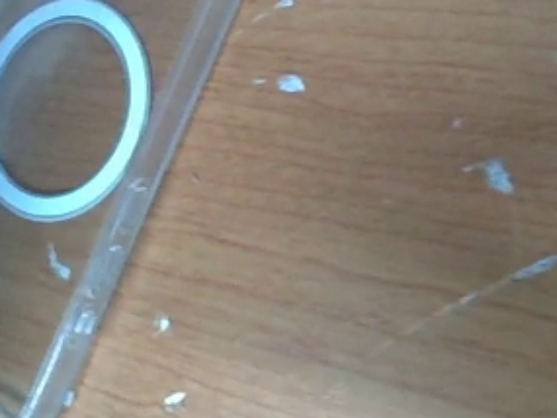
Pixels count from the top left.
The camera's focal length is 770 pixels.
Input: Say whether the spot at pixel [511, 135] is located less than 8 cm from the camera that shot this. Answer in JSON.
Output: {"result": false}
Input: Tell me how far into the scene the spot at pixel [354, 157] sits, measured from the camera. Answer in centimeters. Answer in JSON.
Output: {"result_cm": 15.4}
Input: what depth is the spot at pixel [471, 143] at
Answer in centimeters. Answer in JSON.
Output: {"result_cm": 14.3}
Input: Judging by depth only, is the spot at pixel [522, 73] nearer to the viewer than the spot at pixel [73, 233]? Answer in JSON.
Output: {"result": true}
